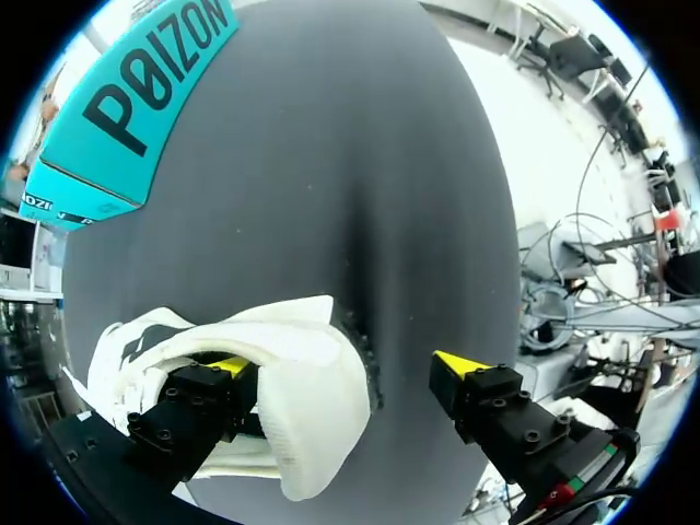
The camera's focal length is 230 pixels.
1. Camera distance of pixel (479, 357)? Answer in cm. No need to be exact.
16 cm
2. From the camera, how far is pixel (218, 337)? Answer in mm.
74 mm
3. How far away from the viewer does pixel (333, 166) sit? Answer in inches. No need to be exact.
7 in
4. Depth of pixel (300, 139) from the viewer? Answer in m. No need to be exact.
0.18 m
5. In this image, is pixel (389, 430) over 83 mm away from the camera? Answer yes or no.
Yes
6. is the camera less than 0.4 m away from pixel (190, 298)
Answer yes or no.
Yes
